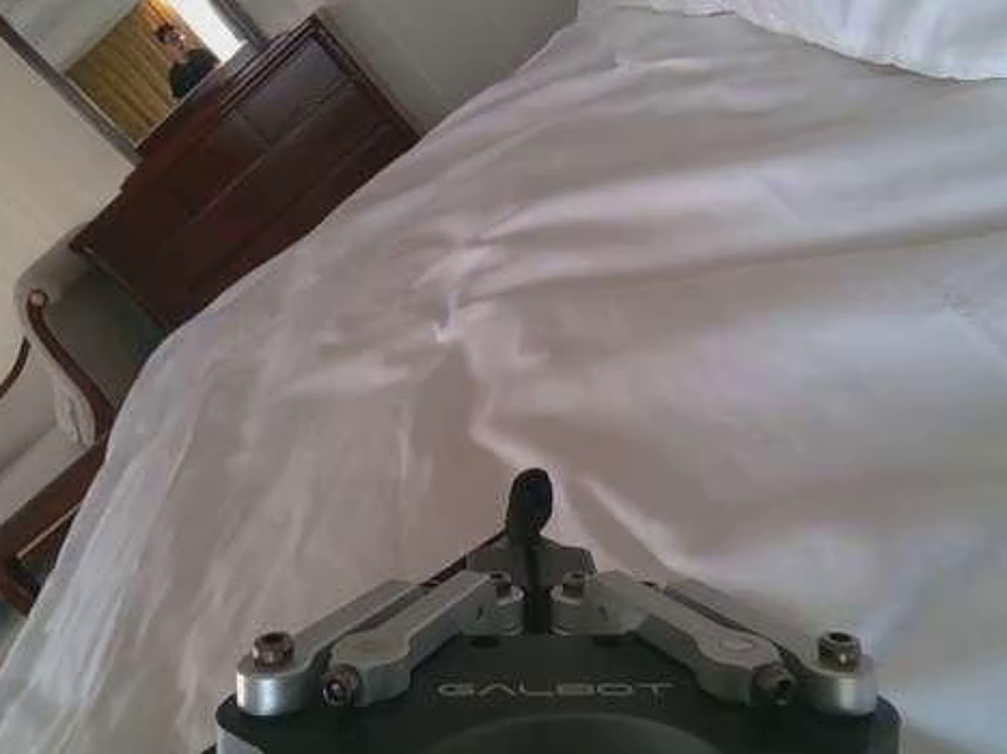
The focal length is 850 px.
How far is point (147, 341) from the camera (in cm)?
324.8
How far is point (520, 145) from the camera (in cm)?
96.2
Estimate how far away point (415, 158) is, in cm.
135.0
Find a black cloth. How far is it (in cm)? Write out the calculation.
Pixel: (199, 65)
Opposite edges: (170, 90), (208, 51)
Size in the image = √((208 − 170)² + (90 − 51)²) = 54 px
Actual size ≈ 20.2 cm
Depth = focal length × actual size / size in the image = 850 × 20.2 / 54 = 318.0 cm
